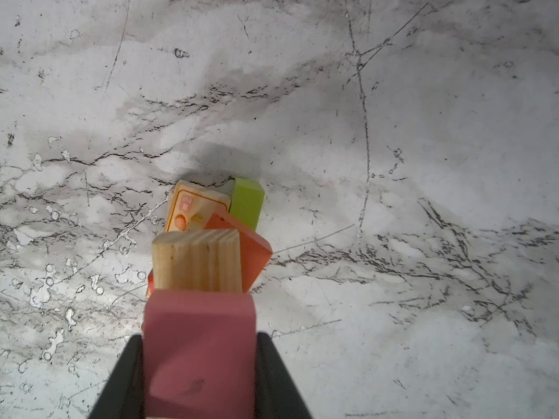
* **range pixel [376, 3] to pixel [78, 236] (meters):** 0.214
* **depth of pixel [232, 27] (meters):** 0.171
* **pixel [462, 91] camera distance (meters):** 0.199
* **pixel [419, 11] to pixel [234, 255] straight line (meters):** 0.166
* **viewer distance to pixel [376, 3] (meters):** 0.182
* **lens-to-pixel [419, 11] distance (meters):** 0.187
